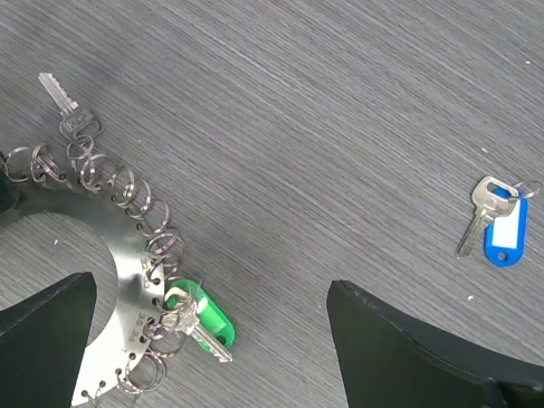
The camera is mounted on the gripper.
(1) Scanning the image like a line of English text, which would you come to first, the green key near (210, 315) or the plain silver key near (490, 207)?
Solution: The green key.
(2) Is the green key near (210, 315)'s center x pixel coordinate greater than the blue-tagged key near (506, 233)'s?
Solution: No.
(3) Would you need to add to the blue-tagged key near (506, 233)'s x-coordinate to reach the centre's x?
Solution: No.
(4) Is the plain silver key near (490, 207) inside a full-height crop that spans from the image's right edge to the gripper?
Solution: Yes.
